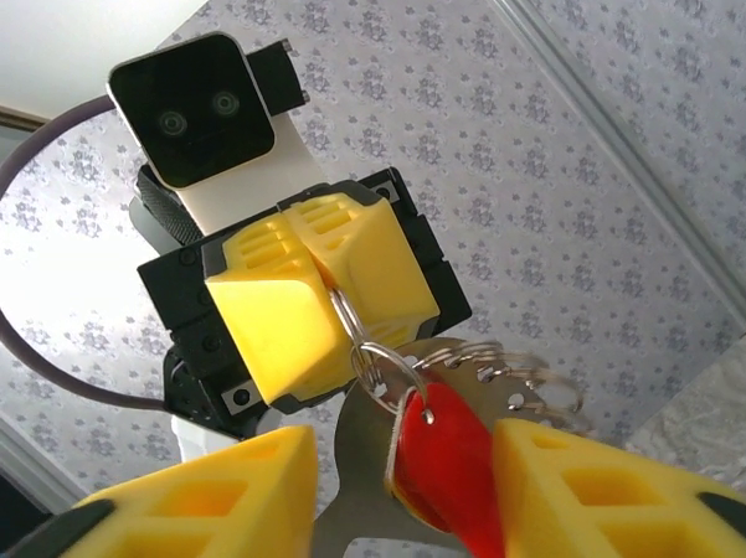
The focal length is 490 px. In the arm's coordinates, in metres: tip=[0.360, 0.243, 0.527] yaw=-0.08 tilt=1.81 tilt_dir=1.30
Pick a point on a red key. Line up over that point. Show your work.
Red key: pixel (446, 460)
Going straight down, the gripper lands at: (423, 466)
Offset right in the picture ≈ 0.004 m
Offset up in the picture ≈ 0.000 m
Picture right, in the arm's axes = (cos(yaw), sin(yaw)) = (cos(-0.08), sin(-0.08)) = (0.997, -0.080)
Picture up, in the arm's axes = (-sin(yaw), cos(yaw)) = (0.080, 0.997)
Move = offset right × picture right + offset up × picture up = 0.004 × (0.997, -0.080) + 0.000 × (0.080, 0.997) = (0.004, 0.000) m
Goal = tip + move = (0.360, 0.243) + (0.004, 0.000) = (0.364, 0.243) m
Distance to move = √(0.004² + 0.000²) = 0.004 m
Lined up before the move (within 0.02 m)? 0.004 < 0.02, so yes
